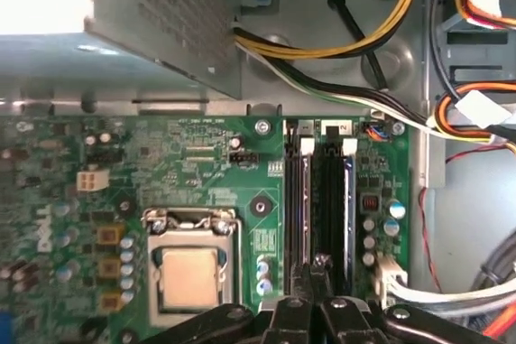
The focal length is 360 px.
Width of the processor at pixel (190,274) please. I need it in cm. 3.2 cm
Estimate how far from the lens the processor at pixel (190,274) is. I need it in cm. 19.1 cm
